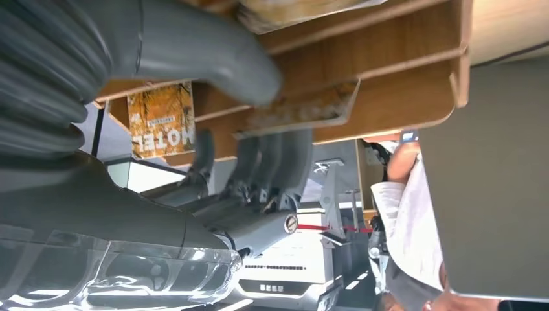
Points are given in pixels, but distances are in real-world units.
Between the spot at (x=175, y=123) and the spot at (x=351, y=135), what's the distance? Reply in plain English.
The estimated distance from the spot at (x=351, y=135) to the spot at (x=175, y=123) is 0.095m.
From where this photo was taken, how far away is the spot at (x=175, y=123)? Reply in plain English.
The camera is separated from the spot at (x=175, y=123) by 0.153m.
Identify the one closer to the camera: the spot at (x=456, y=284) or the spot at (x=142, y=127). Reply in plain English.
Comparing the spot at (x=456, y=284) and the spot at (x=142, y=127), the smaller distance from the camera belongs to the spot at (x=142, y=127).
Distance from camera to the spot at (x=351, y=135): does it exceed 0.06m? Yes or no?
Yes.
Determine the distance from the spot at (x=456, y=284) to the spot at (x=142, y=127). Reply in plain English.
Measured in 3D, the distance from the spot at (x=456, y=284) to the spot at (x=142, y=127) is 0.250m.
